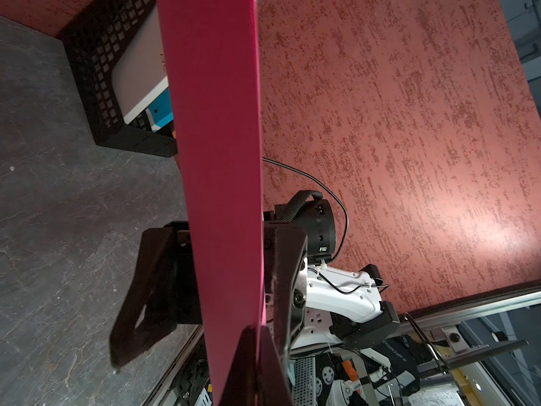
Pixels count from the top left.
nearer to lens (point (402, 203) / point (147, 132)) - point (147, 132)
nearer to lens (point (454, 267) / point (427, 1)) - point (427, 1)
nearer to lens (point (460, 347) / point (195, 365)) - point (195, 365)
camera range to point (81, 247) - 41.8 cm
